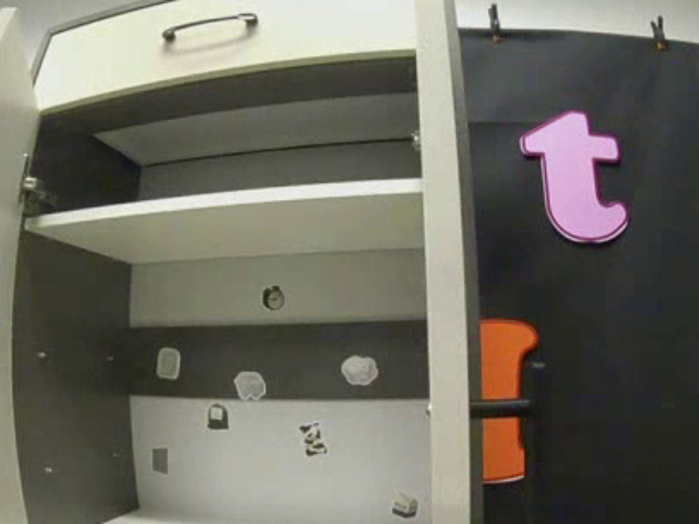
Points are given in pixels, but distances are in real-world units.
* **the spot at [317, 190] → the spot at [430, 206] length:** 32.5 centimetres
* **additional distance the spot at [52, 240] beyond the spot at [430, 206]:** 41.7 centimetres
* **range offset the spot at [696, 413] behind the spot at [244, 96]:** 16.5 centimetres
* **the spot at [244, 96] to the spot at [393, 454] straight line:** 59.1 centimetres
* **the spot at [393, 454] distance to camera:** 75.5 centimetres
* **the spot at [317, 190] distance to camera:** 53.8 centimetres
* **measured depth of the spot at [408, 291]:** 81.5 centimetres
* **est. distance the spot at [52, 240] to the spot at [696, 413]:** 106.2 centimetres
